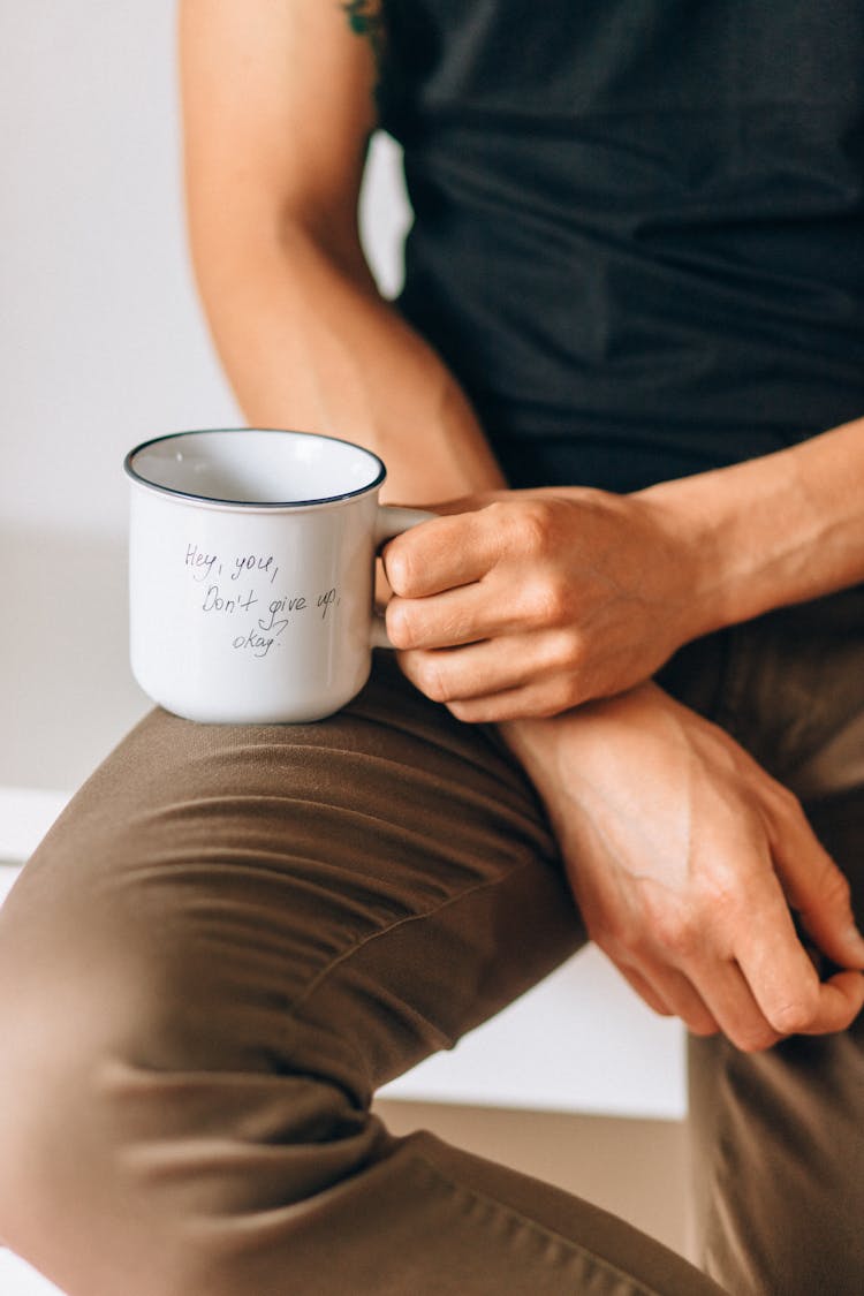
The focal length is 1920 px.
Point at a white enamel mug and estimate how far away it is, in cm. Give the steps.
Position in the image: (254, 573)
Endpoints: (241, 721), (267, 431)
Apparent span = √((267 - 241)² + (721 - 431)²) = 291 px
True span ≈ 9.3 cm
Depth = focal length × true span / apparent span = 1920 × 9.3 / 291 = 61.4 cm
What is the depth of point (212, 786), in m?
0.606
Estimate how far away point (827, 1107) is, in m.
0.696
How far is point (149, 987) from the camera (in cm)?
54.2
